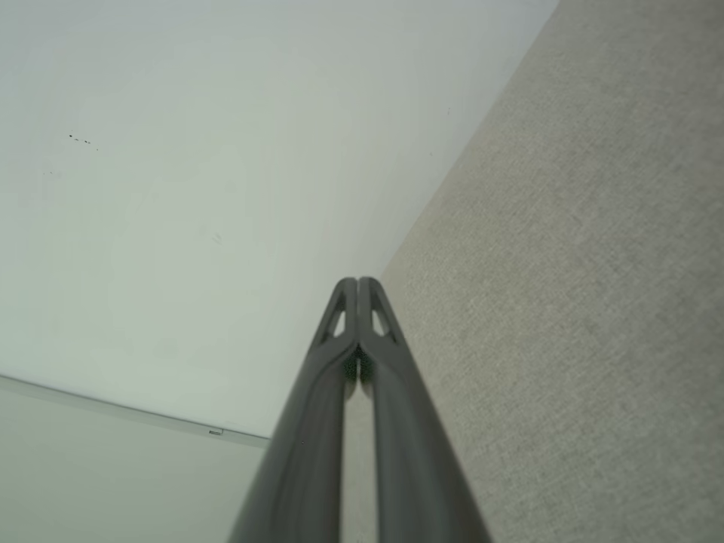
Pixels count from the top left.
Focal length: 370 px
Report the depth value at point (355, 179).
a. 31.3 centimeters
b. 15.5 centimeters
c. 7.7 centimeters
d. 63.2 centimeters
d. 63.2 centimeters
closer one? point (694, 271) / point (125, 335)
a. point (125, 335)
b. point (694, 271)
b. point (694, 271)
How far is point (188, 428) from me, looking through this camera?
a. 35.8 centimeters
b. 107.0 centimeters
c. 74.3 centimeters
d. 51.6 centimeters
b. 107.0 centimeters
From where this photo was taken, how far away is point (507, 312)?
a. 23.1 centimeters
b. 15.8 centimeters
a. 23.1 centimeters
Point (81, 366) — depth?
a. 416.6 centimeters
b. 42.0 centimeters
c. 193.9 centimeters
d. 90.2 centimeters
d. 90.2 centimeters
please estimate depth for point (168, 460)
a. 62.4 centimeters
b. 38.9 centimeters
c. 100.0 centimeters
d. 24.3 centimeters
c. 100.0 centimeters
